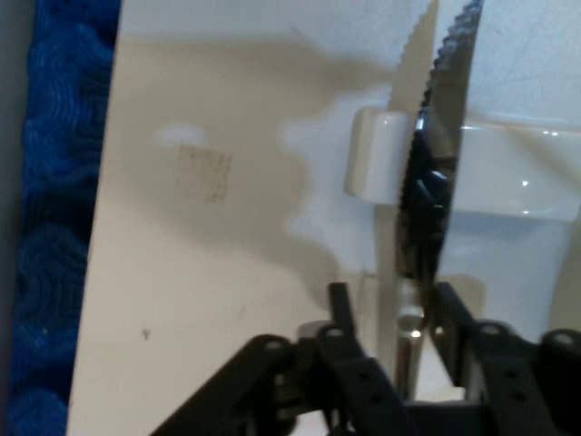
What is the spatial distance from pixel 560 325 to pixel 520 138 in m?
0.079

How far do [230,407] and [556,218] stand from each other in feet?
0.466

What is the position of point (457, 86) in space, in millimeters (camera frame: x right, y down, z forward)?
(51, -40, 170)

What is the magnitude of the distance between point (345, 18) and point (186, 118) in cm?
6.6

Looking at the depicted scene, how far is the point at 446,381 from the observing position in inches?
8.95

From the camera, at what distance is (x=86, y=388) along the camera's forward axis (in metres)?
0.232

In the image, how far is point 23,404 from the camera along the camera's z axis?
0.487m

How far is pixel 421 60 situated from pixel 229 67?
0.068 metres

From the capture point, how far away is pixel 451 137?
175mm

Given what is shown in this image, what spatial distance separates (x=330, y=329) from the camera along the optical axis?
140 mm

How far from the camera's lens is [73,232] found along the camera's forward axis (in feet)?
1.401

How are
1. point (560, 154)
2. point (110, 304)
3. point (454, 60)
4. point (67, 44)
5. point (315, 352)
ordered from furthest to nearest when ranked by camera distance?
point (67, 44) → point (110, 304) → point (560, 154) → point (454, 60) → point (315, 352)

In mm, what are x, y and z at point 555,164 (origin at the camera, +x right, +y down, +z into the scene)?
(92, -18, 194)

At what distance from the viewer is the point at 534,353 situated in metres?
0.132

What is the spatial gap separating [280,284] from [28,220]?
0.293 meters

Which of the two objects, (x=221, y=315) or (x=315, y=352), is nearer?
(x=315, y=352)

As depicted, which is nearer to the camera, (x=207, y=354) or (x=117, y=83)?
(x=117, y=83)

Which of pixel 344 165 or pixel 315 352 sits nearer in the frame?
pixel 315 352

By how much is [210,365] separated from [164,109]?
105 mm

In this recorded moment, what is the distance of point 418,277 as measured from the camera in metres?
0.190

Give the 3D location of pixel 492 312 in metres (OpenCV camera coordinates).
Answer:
(0.079, 0.038, 0.217)

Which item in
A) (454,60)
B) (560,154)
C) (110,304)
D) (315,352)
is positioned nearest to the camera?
(315,352)

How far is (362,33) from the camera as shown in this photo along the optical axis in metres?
0.192
